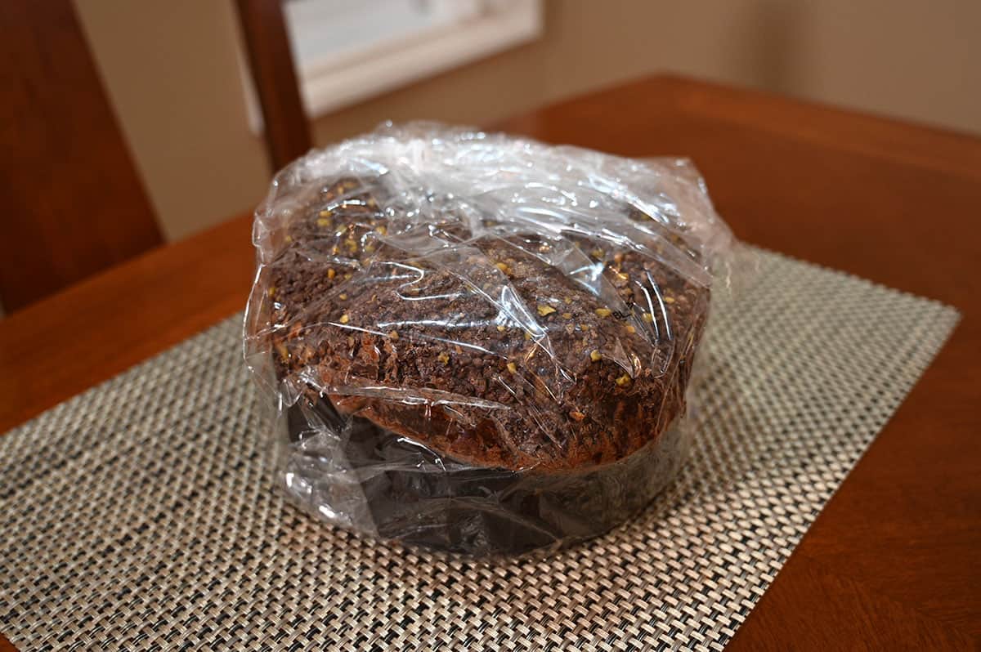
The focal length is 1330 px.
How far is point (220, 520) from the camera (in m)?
0.62
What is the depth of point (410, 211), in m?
0.65
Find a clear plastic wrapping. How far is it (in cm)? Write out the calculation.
Pixel: (480, 332)
Edge pixels: (248, 351), (707, 312)
Span in pixels = √((707 − 248)² + (351 − 312)²) = 461 px
Actual span ≈ 20.5 cm
Distance = focal length × actual span ÷ span in pixels = 1330 × 20.5 ÷ 461 = 59.1 cm
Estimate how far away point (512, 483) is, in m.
0.57
